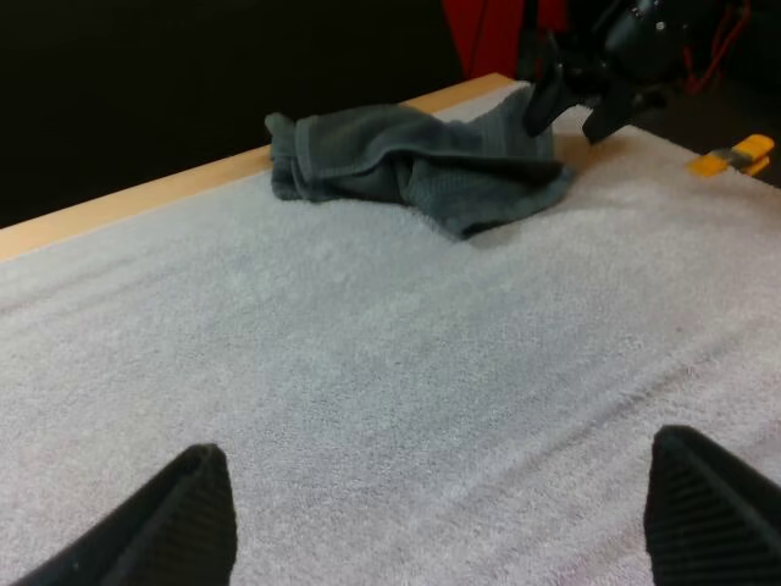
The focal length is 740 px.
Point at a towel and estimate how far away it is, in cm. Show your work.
Pixel: (478, 176)
Edge pixels: (272, 185), (551, 157)
Size in pixels = sqrt((551 - 272)**2 + (185 - 157)**2) = 280 px
True size ~ 27.5 cm
Depth = focal length * true size / size in pixels = 740 * 27.5 / 280 = 72.7 cm
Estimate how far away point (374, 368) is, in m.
0.53
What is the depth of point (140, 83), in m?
1.00
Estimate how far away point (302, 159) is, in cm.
70.5
